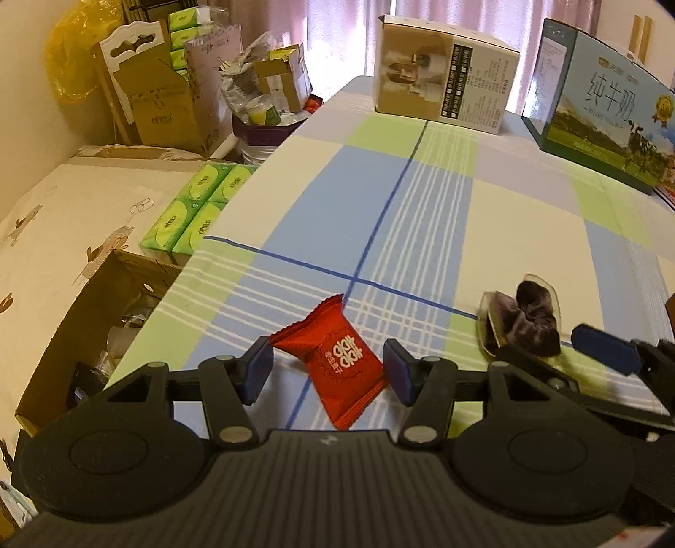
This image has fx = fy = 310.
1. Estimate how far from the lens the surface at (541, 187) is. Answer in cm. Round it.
About 30 cm
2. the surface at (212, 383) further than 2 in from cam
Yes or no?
Yes
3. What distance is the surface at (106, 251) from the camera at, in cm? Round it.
About 60 cm
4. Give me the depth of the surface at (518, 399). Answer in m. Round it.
About 0.08 m
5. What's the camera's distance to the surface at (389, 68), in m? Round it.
About 0.33 m
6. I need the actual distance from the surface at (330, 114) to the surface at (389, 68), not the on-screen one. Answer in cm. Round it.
About 10 cm
